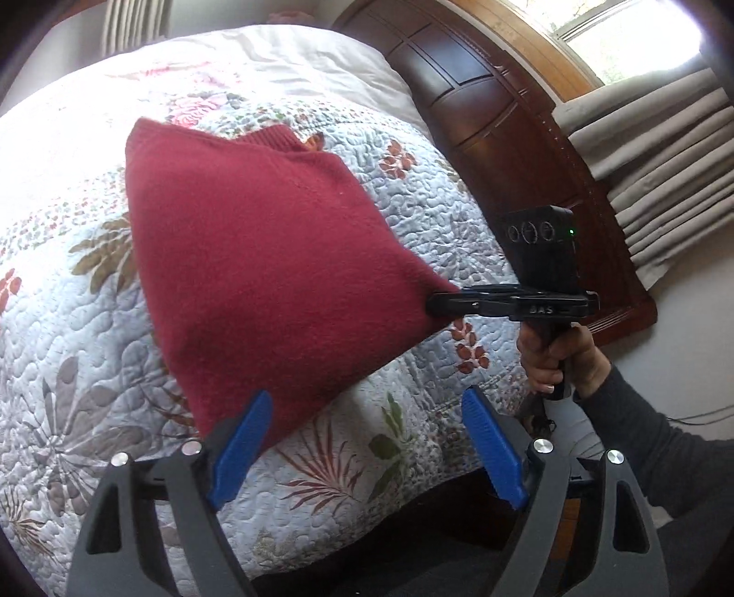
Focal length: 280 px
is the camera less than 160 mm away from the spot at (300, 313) no
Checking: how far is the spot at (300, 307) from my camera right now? ~214 mm
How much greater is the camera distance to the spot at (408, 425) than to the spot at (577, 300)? ~167 mm
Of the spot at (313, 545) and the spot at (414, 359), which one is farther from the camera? the spot at (414, 359)
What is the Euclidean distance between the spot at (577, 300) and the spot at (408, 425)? ~265 mm
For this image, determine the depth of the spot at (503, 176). ~763 mm
